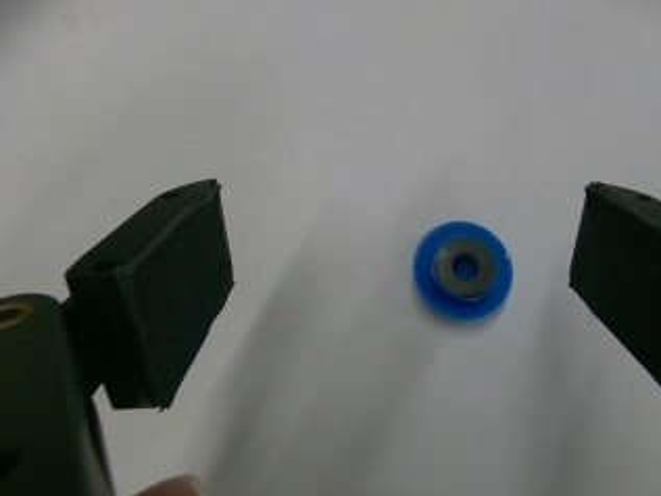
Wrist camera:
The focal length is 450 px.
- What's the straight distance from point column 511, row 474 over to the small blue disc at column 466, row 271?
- ~5.6 cm
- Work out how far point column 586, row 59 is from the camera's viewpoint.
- ~15.8 cm
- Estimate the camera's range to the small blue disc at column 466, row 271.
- ~12.9 cm
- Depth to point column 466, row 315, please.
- ~12.4 cm
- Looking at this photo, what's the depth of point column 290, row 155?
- ~14.7 cm
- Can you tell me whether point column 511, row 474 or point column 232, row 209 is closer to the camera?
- point column 511, row 474
